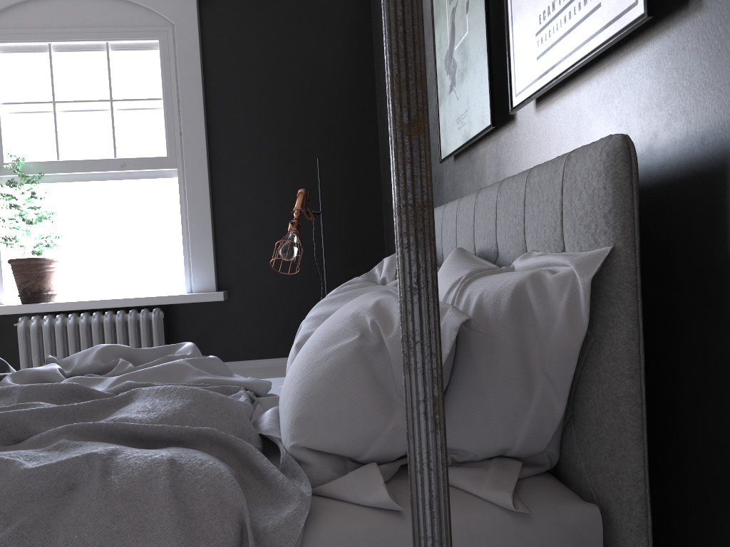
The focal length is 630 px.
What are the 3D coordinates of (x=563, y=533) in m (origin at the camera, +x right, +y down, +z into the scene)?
(0.39, 0.48, 1.23)

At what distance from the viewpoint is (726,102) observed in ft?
3.62

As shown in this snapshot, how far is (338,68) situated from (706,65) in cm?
438

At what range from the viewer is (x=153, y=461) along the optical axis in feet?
4.27

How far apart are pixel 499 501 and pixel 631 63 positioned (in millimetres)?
982

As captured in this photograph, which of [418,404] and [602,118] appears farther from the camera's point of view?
[602,118]

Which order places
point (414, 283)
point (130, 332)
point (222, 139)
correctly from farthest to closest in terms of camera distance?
point (222, 139) → point (130, 332) → point (414, 283)

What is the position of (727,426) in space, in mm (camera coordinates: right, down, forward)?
(660, 257, 1151)

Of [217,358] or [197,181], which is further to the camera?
[197,181]

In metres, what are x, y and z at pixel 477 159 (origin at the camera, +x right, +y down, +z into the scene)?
(0.46, -0.51, 2.56)

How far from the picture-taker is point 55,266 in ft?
15.7

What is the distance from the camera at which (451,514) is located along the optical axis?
1.24 meters

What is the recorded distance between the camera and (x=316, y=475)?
137 cm

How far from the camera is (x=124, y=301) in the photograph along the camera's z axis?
4.79 m

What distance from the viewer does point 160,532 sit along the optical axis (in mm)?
1141

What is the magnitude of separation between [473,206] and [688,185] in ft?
3.06

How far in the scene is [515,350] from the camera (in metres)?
1.37

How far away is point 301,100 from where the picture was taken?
5.18 metres

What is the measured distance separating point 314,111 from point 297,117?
0.15 metres

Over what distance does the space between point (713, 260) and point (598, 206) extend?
229 mm

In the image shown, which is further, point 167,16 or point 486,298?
point 167,16

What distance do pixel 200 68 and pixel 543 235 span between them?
417 centimetres

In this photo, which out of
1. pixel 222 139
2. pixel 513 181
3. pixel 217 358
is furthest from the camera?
pixel 222 139
